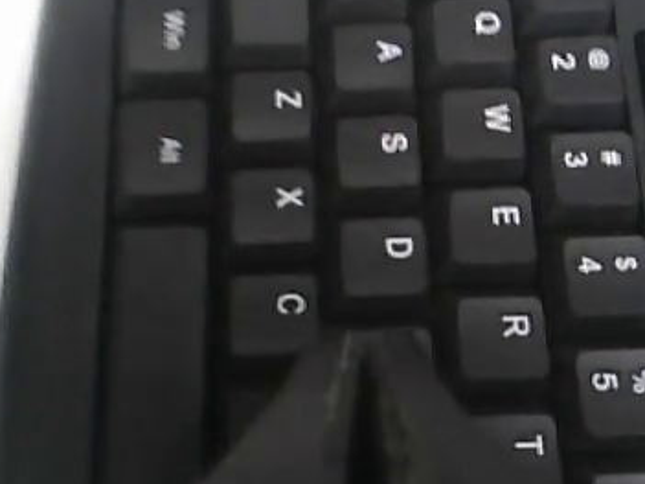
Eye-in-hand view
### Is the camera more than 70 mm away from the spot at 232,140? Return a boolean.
true

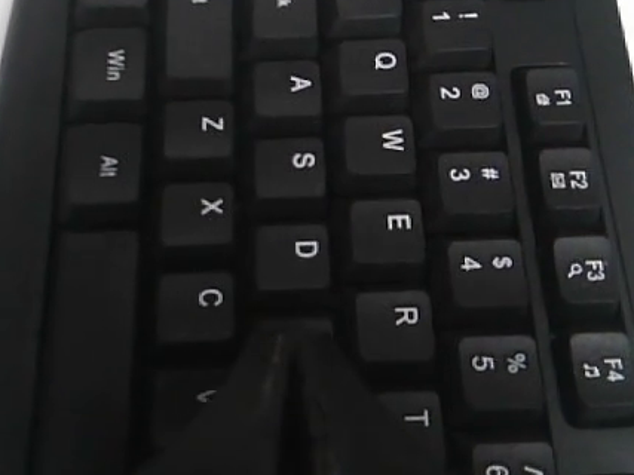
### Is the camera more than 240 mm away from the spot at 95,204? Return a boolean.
false

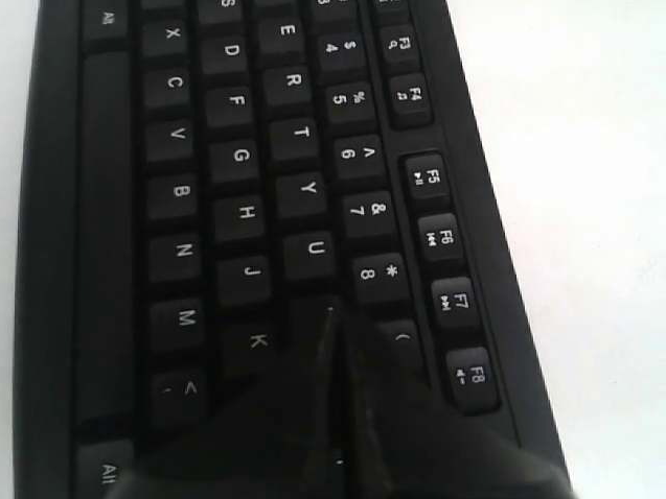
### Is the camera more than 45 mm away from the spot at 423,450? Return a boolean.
true

